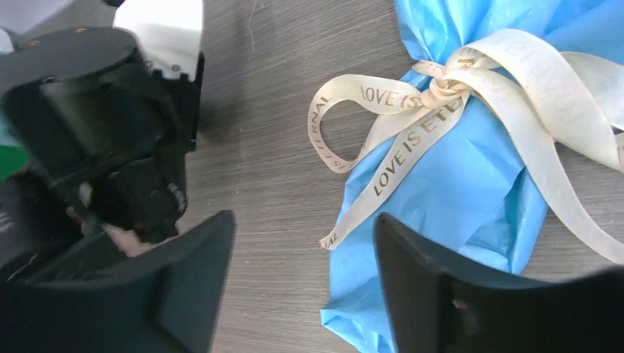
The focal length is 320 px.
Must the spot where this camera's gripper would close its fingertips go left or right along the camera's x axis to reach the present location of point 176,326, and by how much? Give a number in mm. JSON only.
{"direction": "left", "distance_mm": 32}

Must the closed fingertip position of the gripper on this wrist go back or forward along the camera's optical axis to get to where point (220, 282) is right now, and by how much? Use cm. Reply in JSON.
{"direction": "back", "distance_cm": 2.5}

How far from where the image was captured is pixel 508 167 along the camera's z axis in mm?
167

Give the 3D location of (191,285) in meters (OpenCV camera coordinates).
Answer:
(-0.035, 0.031, 0.094)

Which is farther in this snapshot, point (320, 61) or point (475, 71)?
point (320, 61)

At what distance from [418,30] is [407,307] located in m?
0.167

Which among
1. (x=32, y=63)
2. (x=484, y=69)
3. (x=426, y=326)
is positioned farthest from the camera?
(x=484, y=69)

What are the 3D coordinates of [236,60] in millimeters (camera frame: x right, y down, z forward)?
(-73, -123, 326)

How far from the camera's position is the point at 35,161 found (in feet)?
0.483

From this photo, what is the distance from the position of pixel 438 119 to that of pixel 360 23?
12.6 cm

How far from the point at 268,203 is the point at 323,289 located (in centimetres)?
9.3

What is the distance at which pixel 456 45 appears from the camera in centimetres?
18.6

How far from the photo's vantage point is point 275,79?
300 millimetres

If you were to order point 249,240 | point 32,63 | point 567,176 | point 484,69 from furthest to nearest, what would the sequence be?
point 249,240 > point 567,176 > point 484,69 > point 32,63

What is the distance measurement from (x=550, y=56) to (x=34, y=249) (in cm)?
26.3

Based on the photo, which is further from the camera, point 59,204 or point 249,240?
point 249,240

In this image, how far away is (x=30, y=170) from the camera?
192 millimetres

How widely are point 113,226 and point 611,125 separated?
281 millimetres

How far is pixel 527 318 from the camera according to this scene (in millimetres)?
49

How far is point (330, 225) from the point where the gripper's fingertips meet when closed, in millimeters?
125

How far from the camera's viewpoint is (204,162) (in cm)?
34.6

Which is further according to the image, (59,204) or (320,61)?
(320,61)

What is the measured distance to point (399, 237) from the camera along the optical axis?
108 mm

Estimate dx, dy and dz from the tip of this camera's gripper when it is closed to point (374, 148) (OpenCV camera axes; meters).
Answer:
(0.047, -0.040, 0.063)

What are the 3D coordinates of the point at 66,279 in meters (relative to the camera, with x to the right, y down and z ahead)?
(-0.124, 0.051, 0.161)

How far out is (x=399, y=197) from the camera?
7.23 inches

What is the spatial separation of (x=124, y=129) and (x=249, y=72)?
0.176m
